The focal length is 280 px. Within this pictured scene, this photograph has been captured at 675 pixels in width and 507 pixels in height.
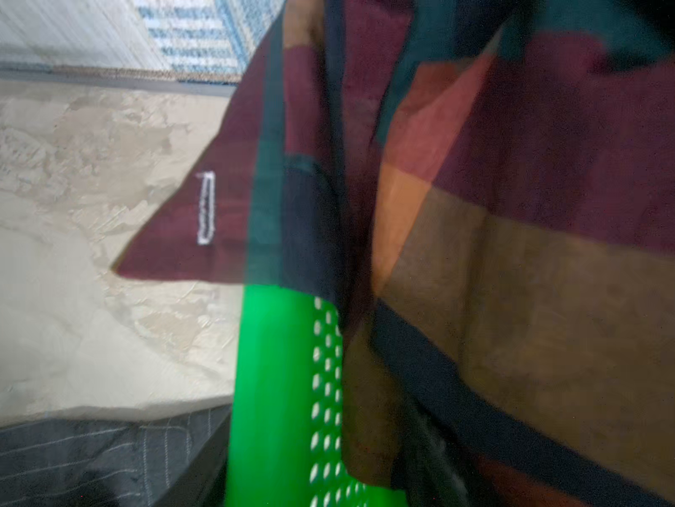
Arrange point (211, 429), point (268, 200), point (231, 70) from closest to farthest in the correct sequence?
point (268, 200), point (211, 429), point (231, 70)

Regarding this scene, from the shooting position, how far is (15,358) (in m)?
0.18

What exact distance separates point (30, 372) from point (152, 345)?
8.3cm

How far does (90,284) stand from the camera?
19.1 centimetres

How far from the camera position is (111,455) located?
0.16 meters

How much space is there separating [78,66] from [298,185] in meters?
0.31

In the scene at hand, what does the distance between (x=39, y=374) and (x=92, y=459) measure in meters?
0.07

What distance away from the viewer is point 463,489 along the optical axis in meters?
0.06

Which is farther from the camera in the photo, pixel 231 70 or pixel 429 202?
pixel 231 70

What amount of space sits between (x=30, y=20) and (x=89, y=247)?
0.19 m

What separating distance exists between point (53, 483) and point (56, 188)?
0.19 meters

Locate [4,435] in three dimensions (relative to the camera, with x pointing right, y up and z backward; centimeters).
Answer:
(-20.1, -10.3, -16.9)

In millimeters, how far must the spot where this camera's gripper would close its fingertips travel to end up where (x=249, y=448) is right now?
40

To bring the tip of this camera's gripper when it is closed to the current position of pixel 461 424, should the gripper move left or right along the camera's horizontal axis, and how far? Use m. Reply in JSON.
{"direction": "right", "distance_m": 0.032}

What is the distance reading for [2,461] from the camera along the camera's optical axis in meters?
0.17

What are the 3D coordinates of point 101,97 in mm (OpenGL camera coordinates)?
(-200, 124, -236)

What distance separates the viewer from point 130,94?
0.768 ft

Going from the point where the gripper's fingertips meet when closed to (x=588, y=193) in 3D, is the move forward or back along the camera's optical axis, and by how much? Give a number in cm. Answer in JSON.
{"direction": "back", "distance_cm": 4.1}

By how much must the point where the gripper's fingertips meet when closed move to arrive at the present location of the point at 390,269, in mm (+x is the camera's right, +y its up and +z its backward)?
(19, 45, 8)

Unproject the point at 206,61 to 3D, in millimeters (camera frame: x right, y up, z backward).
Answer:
(-107, 147, -228)

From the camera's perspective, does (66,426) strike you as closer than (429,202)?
No

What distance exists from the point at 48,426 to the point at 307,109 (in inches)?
8.95

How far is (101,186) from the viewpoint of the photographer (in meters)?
0.21

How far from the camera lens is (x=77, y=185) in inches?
8.43

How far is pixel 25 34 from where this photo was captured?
0.23m

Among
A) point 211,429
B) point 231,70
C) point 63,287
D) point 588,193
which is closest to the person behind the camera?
point 588,193

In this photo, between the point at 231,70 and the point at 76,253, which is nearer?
the point at 76,253
